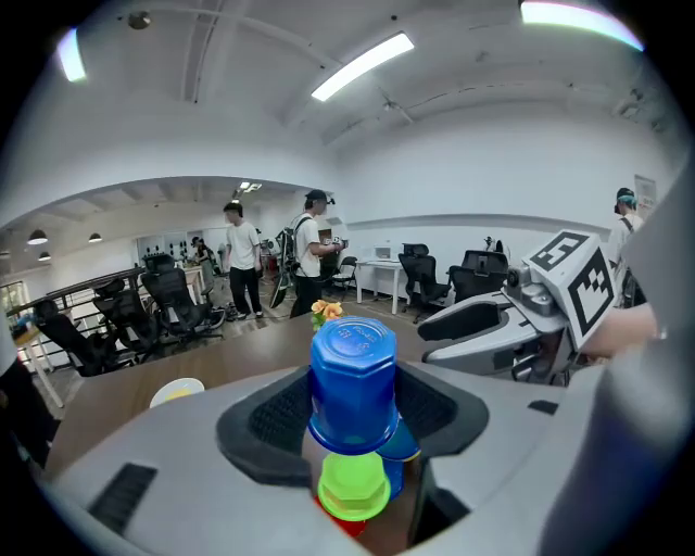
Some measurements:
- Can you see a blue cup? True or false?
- true
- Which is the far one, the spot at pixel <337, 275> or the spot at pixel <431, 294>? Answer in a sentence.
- That would be the spot at pixel <337, 275>.
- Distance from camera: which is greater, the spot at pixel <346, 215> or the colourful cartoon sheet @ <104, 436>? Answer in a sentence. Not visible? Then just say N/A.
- N/A
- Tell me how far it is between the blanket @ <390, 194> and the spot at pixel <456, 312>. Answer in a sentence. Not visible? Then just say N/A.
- N/A
